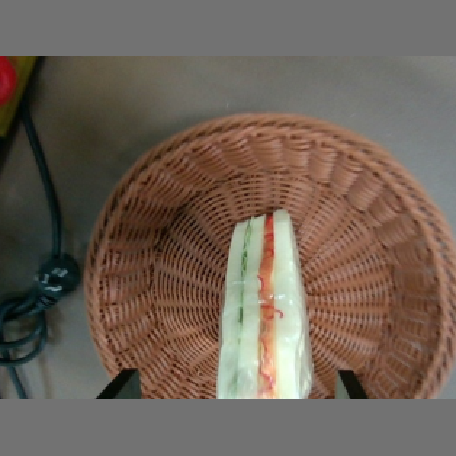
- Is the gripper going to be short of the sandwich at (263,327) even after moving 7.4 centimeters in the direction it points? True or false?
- False.
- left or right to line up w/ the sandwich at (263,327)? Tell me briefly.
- Right, judging by the image.
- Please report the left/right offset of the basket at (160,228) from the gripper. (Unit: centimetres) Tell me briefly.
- 7.9 centimeters left, roughly.
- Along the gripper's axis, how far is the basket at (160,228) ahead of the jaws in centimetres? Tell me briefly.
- Roughly 14.1 centimeters ahead of the tips.
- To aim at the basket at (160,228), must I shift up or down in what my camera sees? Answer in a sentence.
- It has to go up to point at the basket at (160,228).
